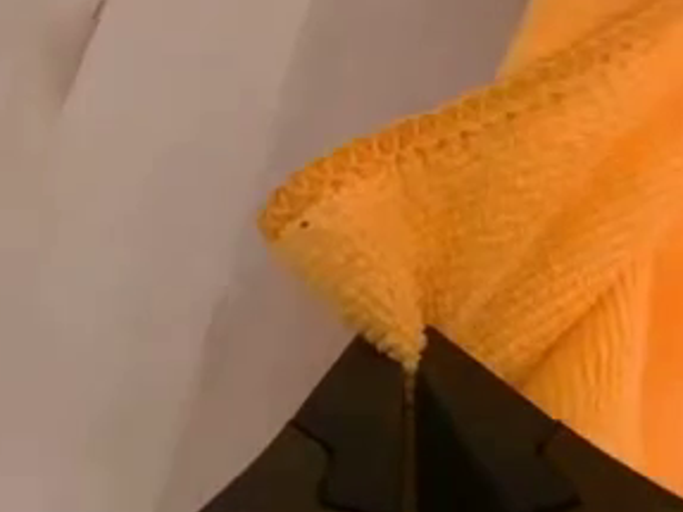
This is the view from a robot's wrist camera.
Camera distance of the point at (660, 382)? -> Around 0.162 m.
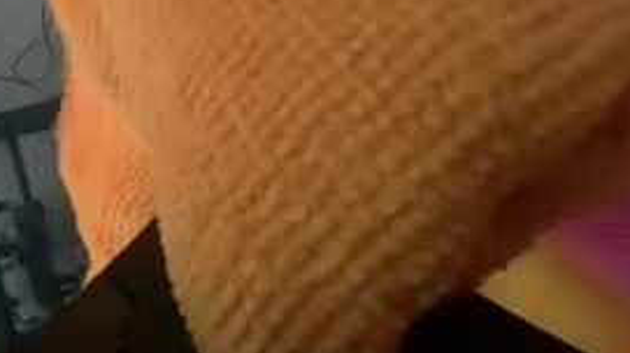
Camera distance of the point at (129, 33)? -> Around 0.085 m.
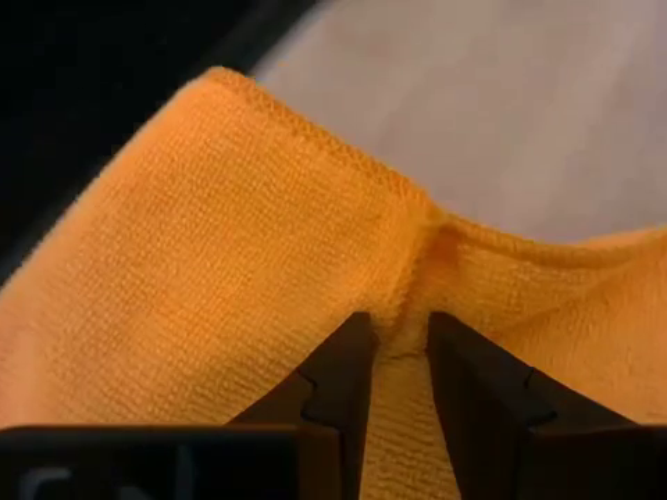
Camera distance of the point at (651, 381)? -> Around 0.095 m.
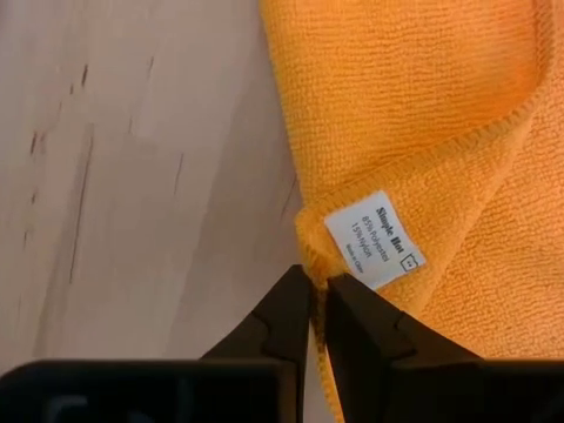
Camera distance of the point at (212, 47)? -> Around 0.121 m.
